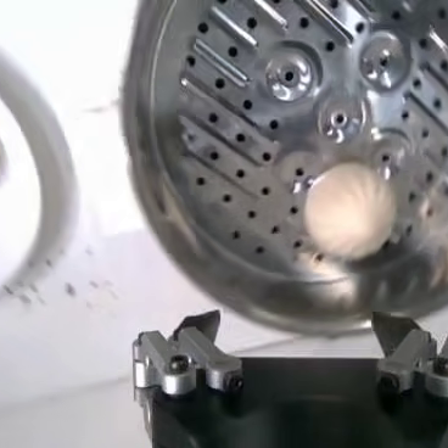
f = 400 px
width across the baozi at (346, 211): 3 inches
the plate at (55, 183) or the baozi at (346, 211) nearer camera: The baozi
direct distance the steamer at (251, 123)–the plate at (55, 183): 10 inches
camera range to the steamer at (251, 123): 12 inches
